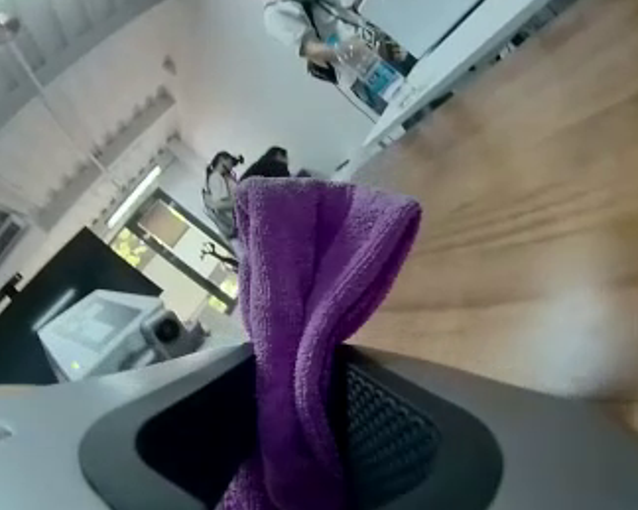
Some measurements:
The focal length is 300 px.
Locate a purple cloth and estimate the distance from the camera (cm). (312,278), 10.3 cm
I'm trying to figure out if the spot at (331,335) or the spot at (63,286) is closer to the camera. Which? spot at (331,335)
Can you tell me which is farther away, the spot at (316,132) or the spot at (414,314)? spot at (316,132)
